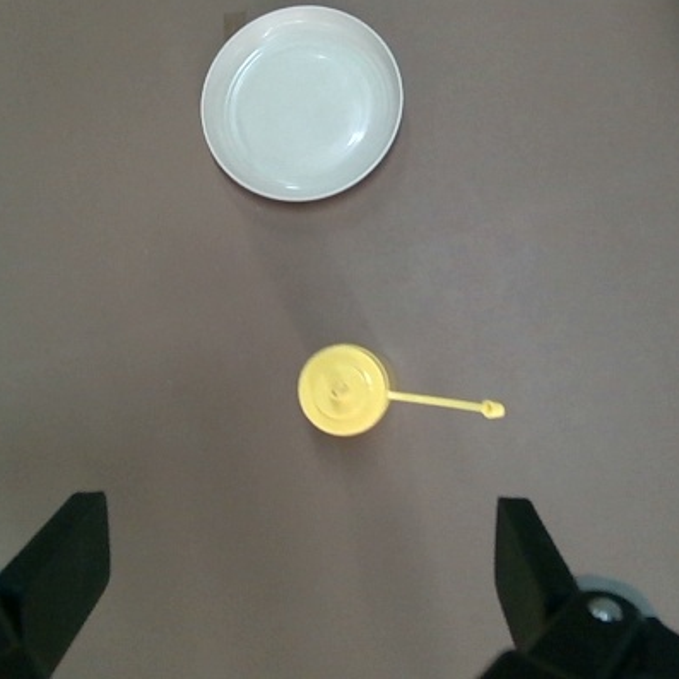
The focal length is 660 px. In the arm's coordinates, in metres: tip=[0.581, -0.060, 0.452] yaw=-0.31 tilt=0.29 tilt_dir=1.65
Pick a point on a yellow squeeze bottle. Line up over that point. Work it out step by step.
Yellow squeeze bottle: at (342, 390)
Going straight down, the gripper lands at: (392, 409)
Error right in the picture ≈ -0.026 m
Error up in the picture ≈ 0.022 m
Picture right, in the arm's axes = (cos(yaw), sin(yaw)) = (cos(-0.31), sin(-0.31)) = (0.952, -0.305)
Picture up, in the arm's axes = (-sin(yaw), cos(yaw)) = (0.305, 0.952)
Move = error right * picture right + error up * picture up = -0.026 * (0.952, -0.305) + 0.022 * (0.305, 0.952) = (-0.018, 0.029) m
Goal = tip + move = (0.581, -0.060) + (-0.018, 0.029) = (0.563, -0.031) m
Length of the move = sqrt((-0.018)^2 + 0.029^2) = 0.034 m
Lined up before the move (within 0.02 m)? 0.034 >= 0.02, so no
